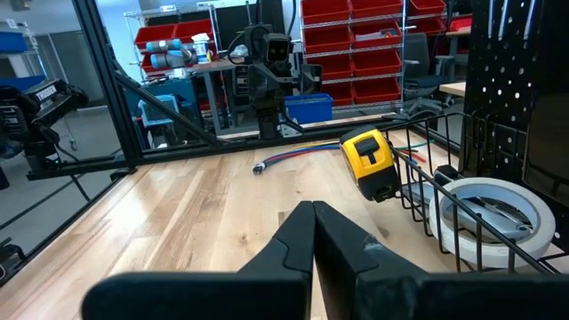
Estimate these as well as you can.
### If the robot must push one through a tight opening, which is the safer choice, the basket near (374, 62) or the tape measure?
the tape measure

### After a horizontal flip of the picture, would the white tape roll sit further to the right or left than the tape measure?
left

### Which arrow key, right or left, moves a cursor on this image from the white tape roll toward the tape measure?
left

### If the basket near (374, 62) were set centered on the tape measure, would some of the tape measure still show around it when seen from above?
no

